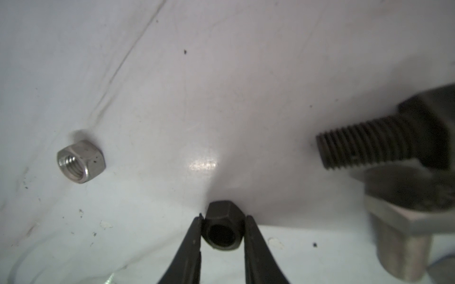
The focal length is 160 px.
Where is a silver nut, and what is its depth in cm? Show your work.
Pixel: (81, 160)
Opposite edges: (72, 144), (90, 179)
Span in pixels = sqrt((90 - 72)**2 + (179 - 144)**2) = 39 px
True span ~ 2.3 cm
Depth = focal length * true span / span in pixels = 160 * 2.3 / 39 = 9.4 cm
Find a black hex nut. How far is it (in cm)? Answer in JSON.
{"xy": [223, 228], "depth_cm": 9.2}
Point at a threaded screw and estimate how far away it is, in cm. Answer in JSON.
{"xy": [369, 144], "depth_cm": 5.5}
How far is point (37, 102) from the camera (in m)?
0.104
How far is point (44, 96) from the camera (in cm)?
10.0
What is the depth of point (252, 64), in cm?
6.9
